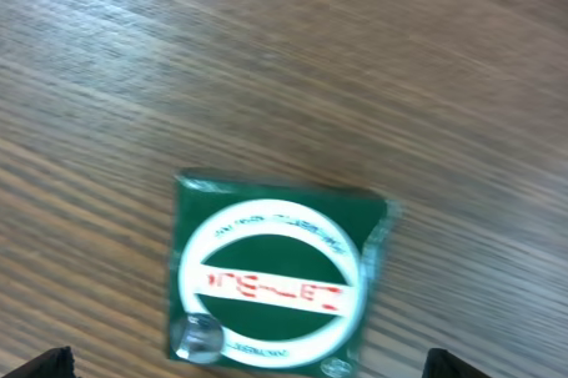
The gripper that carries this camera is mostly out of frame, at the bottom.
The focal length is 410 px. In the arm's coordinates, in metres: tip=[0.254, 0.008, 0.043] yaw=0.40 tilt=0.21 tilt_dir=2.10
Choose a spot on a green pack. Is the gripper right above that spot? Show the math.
Green pack: at (276, 262)
Going straight down, the gripper lands at: (252, 296)
Offset right in the image: about 0.008 m
Offset up in the image: about 0.012 m
Image right, in the arm's axes = (cos(yaw), sin(yaw)) = (cos(0.40), sin(0.40)) = (0.921, 0.389)
Image up, in the arm's axes = (-sin(yaw), cos(yaw)) = (-0.389, 0.921)
Move = offset right * image right + offset up * image up = 0.008 * (0.921, 0.389) + 0.012 * (-0.389, 0.921) = (0.003, 0.014) m
Goal = tip + move = (0.254, 0.008) + (0.003, 0.014) = (0.257, 0.022) m
Length of the move = sqrt(0.003^2 + 0.014^2) = 0.014 m
Lined up (within 0.02 m)? 0.014 < 0.02, so yes
